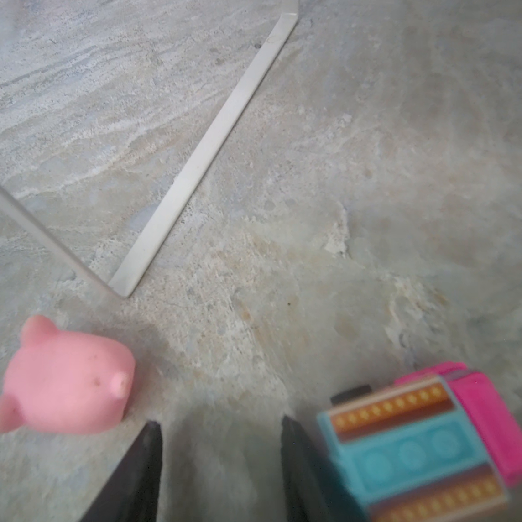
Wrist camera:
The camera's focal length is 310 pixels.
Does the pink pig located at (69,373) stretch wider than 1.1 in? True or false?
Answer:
True
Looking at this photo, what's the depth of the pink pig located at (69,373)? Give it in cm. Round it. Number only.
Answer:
10
